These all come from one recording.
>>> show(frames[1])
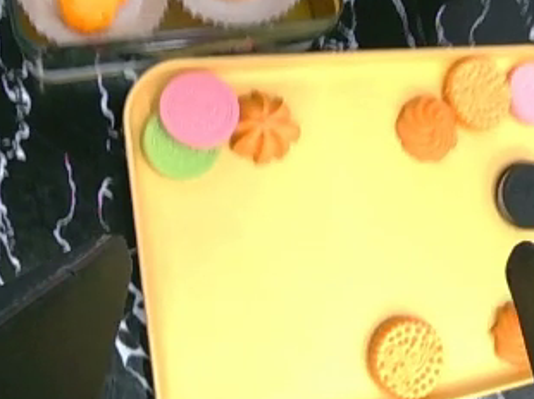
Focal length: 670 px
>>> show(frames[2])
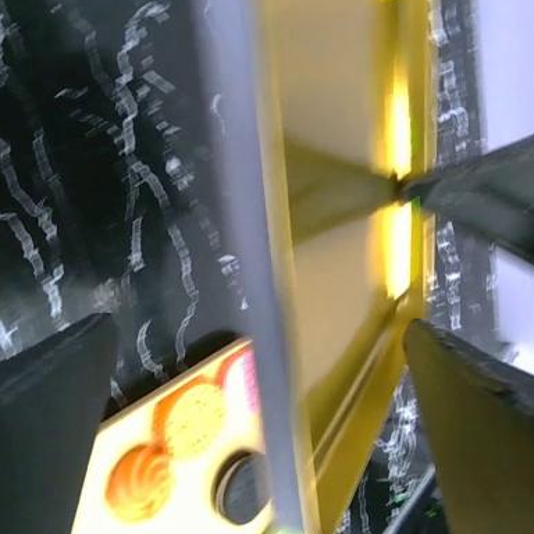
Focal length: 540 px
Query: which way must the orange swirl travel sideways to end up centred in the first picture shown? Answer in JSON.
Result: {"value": "left"}
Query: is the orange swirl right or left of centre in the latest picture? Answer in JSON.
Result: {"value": "left"}
